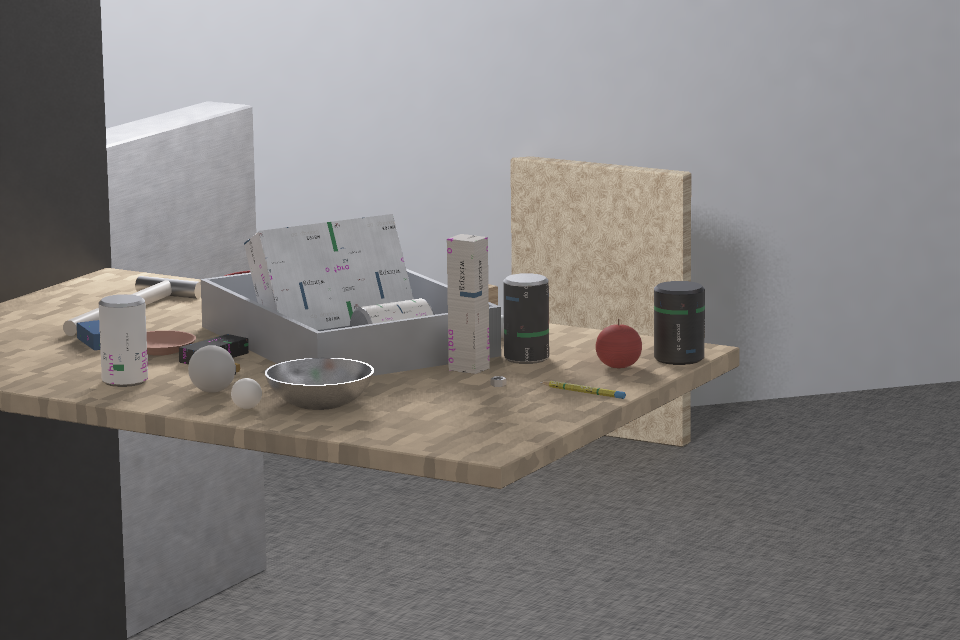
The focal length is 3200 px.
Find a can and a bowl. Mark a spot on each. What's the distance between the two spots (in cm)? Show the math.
Can: pixel (123, 340), depth ≈ 454.7 cm
Bowl: pixel (319, 381), depth ≈ 451.7 cm
Difference across the image ≈ 28.6 cm
Depth difference = 454.7 - 451.7 = 3.0 cm
Straight-line distance = sqrt(difference across the image^2 + depth difference^2) = sqrt(28.6^2 + 3.0^2) = 28.8 cm
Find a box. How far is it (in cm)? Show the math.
Pixel: (328, 269)
Edge pixels: (254, 286), (404, 264)
Size in pixels = sqrt((404 - 254)^2 + (286 - 264)^2) = 152 px
Real size ≈ 23.5 cm
Distance from the camera = focal length * real size / size in pixels = 3200 * 23.5 / 152 = 494.7 cm
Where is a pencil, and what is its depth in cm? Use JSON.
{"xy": [585, 389], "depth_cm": 449.7}
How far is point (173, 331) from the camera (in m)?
4.805
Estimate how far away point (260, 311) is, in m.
4.711
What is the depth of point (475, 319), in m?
4.591
